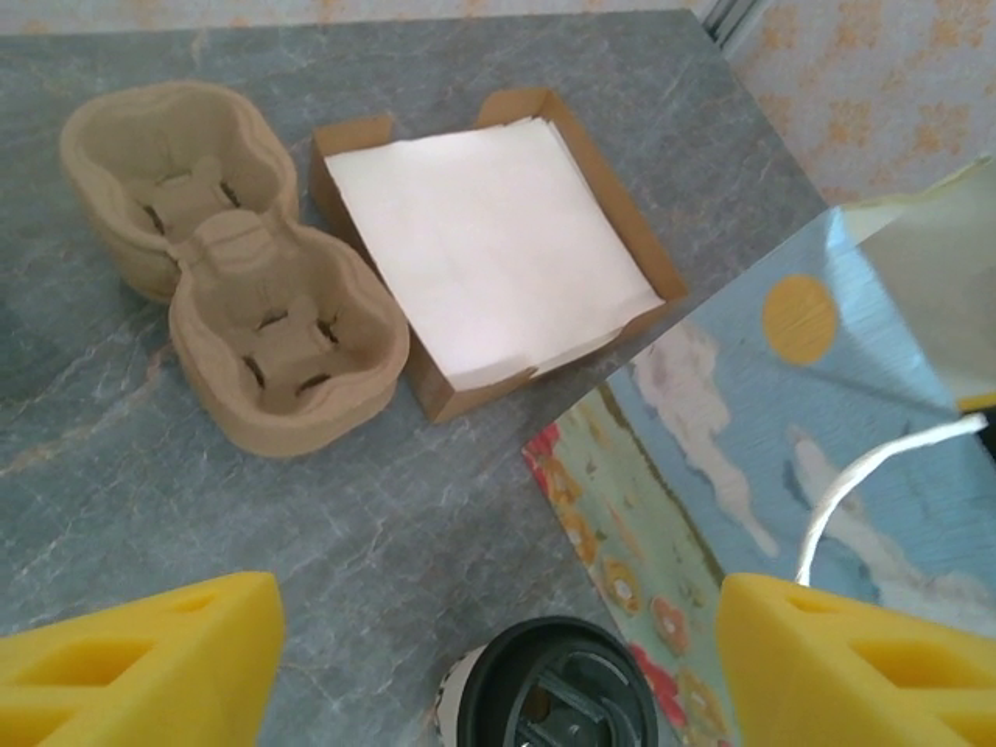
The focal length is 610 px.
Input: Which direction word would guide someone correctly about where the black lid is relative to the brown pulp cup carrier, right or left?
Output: right
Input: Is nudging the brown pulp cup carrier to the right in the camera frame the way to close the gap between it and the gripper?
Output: yes
